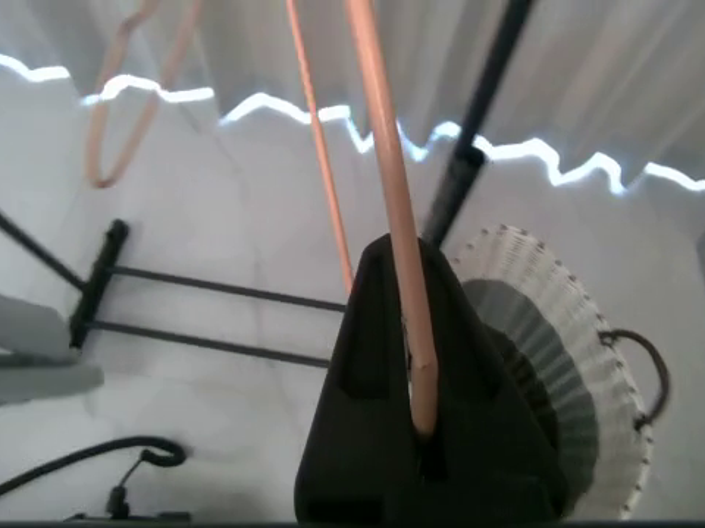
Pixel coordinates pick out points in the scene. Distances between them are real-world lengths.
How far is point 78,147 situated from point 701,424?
1.78 metres

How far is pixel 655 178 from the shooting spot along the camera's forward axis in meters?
1.38

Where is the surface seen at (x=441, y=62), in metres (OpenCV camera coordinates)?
(0.207, -0.471, 1.095)

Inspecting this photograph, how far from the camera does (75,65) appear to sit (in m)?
1.31

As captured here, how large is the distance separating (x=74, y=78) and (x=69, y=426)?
3.123 feet

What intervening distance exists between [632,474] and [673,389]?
63.9 centimetres

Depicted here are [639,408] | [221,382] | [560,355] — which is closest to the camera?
[639,408]

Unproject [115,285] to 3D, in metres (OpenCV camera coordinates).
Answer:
(-0.588, 0.053, 1.173)

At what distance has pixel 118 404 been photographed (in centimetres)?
105.7

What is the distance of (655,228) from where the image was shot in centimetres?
133.0

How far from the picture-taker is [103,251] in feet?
3.85

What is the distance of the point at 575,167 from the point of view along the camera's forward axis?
1352 millimetres

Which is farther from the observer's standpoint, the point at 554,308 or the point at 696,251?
the point at 696,251

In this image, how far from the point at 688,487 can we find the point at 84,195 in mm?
1659

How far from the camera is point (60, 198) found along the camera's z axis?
4.138 ft

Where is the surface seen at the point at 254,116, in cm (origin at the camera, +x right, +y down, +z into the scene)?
(-29.0, -43.8, 140.4)

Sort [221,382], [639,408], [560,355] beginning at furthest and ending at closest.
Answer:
[221,382], [560,355], [639,408]

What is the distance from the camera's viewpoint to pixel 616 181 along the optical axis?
4.527 ft

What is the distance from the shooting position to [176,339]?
1.12 meters

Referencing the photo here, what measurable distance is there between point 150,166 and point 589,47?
3.771 feet

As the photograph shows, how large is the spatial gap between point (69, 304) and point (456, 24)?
3.616 feet

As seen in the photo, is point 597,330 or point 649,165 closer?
point 597,330

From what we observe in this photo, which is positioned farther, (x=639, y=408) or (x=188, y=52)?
(x=188, y=52)
